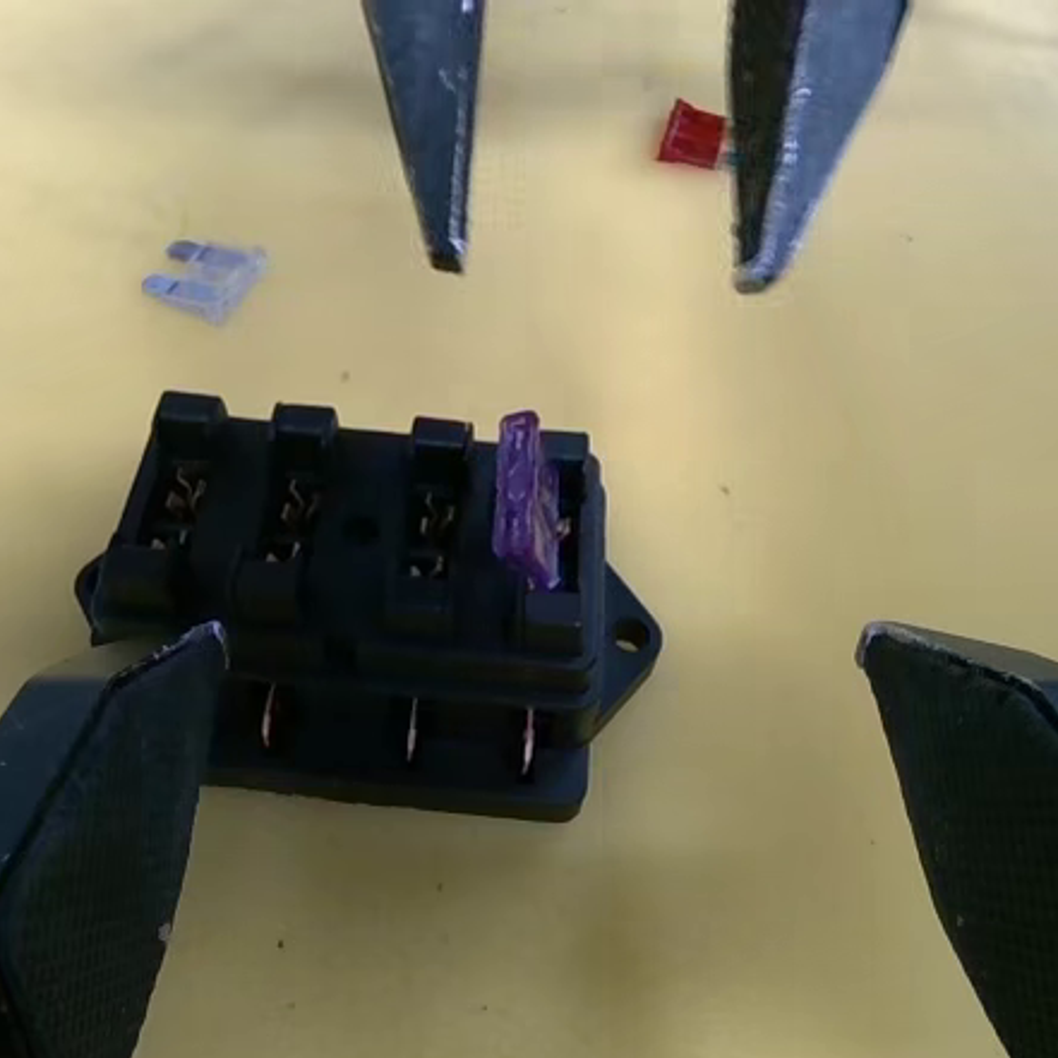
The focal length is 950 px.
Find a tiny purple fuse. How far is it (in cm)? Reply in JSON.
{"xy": [526, 526], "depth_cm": 11.3}
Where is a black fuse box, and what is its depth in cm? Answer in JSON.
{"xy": [404, 672], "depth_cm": 11.6}
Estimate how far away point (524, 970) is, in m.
0.118
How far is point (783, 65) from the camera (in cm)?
8.4
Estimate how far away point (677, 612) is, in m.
0.147
